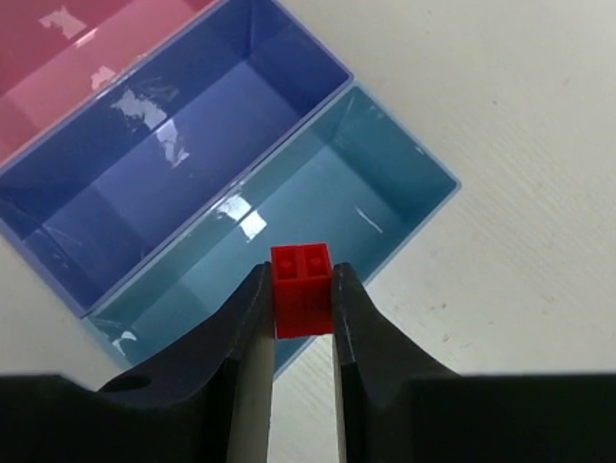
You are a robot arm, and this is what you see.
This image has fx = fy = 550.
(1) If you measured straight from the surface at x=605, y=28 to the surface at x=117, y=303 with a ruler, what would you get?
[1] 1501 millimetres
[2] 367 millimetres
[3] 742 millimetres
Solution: 2
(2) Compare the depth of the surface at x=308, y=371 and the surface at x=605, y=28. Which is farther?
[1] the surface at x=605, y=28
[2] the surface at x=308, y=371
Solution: 1
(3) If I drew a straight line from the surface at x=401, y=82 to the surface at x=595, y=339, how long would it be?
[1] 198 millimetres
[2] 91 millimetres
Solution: 1
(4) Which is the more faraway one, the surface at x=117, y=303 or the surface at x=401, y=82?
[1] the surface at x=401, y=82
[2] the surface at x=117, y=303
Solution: 1
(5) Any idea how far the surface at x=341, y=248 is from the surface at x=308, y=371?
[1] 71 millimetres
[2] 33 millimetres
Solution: 1
